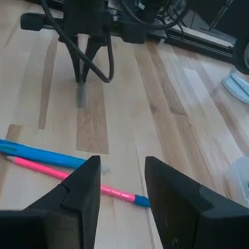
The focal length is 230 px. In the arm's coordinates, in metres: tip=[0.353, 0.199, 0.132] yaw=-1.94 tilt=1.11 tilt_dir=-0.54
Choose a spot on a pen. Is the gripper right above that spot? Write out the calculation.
Pen: pixel (81, 95)
Where the gripper would land: (62, 243)
Error right in the picture: about 0.007 m
Error up in the picture: about 0.221 m
Picture right, in the arm's axes = (cos(yaw), sin(yaw)) = (cos(-1.94), sin(-1.94)) = (-0.361, -0.933)
Picture up, in the arm's axes = (-sin(yaw), cos(yaw)) = (0.933, -0.361)
Move = error right * picture right + error up * picture up = 0.007 * (-0.361, -0.933) + 0.221 * (0.933, -0.361) = (0.204, -0.086) m
Goal = tip + move = (0.353, 0.199) + (0.204, -0.086) = (0.557, 0.113) m
Length of the move = sqrt(0.204^2 + (-0.086)^2) = 0.221 m
Lined up (within 0.02 m)? 0.221 >= 0.02, so no
